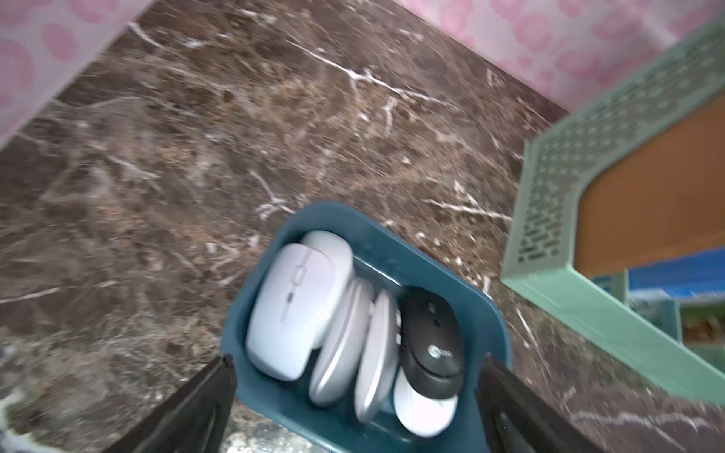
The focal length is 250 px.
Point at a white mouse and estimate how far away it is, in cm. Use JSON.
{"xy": [288, 321], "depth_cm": 20.2}
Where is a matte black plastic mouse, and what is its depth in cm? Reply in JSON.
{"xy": [431, 348], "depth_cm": 22.6}
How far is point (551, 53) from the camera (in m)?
0.472
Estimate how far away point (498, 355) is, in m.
0.241
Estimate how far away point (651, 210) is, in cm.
22.1
